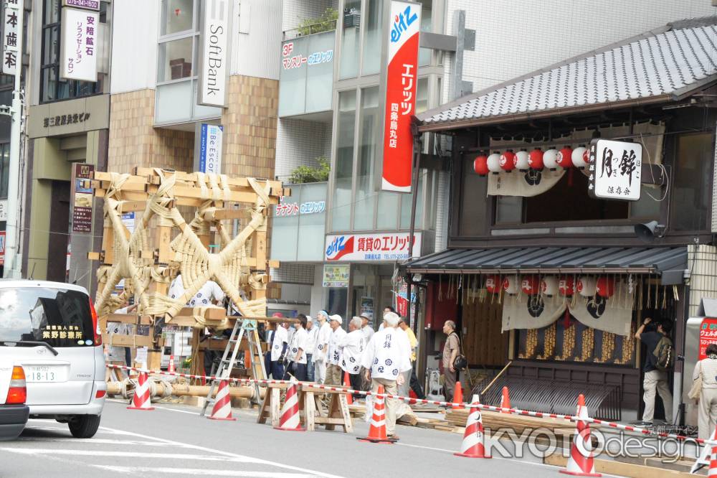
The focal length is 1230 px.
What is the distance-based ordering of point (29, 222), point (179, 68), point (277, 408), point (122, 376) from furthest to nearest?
point (29, 222), point (179, 68), point (122, 376), point (277, 408)

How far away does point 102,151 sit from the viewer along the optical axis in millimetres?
40031

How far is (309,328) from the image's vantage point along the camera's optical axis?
85.8 feet

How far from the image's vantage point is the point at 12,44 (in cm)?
3734

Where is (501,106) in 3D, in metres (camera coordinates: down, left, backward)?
(-2.67, -2.89, -24.80)

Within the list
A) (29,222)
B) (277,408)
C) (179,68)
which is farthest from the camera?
(29,222)

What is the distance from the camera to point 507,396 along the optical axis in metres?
21.5

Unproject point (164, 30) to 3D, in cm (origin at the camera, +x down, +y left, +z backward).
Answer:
(-645, 601, -3800)

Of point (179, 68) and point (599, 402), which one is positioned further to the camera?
point (179, 68)

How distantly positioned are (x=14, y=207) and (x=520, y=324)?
51.7 feet

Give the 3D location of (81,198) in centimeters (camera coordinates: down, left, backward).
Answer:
(-120, 823, -3644)

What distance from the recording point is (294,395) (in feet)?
58.5

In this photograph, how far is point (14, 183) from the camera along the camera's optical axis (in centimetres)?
3422

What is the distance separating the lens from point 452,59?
27.3 metres

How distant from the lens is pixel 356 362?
2286 cm

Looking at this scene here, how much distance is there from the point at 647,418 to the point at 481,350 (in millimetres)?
6022

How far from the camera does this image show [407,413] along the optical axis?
21.0 metres

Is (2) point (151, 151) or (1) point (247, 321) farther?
(2) point (151, 151)

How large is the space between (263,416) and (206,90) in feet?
54.7

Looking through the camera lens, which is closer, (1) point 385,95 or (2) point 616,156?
(2) point 616,156

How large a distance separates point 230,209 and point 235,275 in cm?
126

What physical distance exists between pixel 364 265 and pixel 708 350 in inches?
511

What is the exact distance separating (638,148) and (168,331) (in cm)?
1459
